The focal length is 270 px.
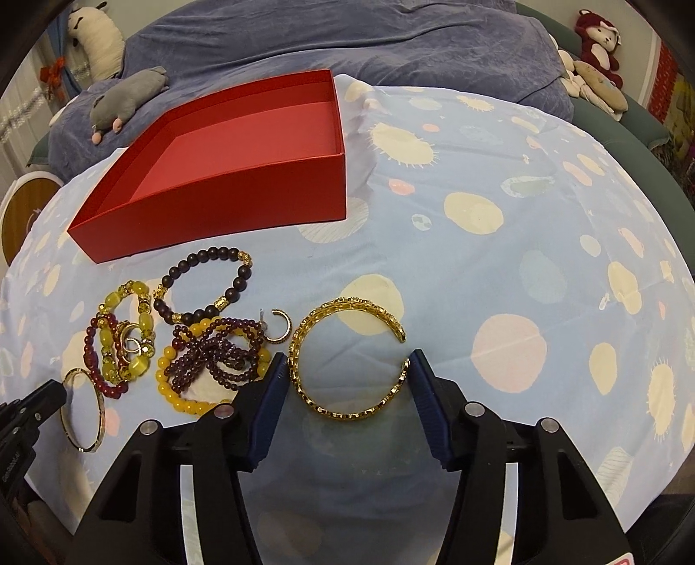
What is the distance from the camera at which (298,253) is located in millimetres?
158

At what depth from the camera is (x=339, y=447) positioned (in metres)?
0.103

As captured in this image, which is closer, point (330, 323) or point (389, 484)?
point (389, 484)

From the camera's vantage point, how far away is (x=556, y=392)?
10.6cm

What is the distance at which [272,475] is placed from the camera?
0.097 metres

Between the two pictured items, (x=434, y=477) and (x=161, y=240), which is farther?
(x=161, y=240)

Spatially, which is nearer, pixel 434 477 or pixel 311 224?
pixel 434 477

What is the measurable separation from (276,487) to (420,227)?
0.166 meters

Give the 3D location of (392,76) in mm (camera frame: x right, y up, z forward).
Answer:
(132, 652, 612)

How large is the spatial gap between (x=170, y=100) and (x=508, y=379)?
113.5 cm

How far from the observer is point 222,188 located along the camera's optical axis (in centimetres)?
13.5

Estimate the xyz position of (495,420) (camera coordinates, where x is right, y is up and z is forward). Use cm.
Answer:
(4.6, -4.0, 6.8)

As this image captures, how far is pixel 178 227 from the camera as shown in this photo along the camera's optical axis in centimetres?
15.5

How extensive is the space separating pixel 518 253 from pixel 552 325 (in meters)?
0.053

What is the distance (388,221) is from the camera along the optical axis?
166 millimetres

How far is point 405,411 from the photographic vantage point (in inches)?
4.35

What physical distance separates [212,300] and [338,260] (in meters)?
0.078
